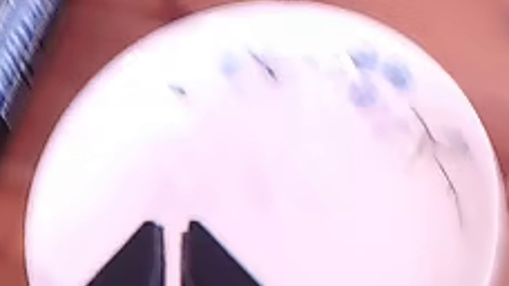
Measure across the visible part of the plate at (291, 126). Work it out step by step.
True span ≈ 19.3 cm
Edges: (25, 261), (496, 169)
Span in the image = √((496 - 25)² + (261 - 169)²) = 480 px
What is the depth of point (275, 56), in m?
0.46
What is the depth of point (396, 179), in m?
0.42
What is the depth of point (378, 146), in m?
0.43
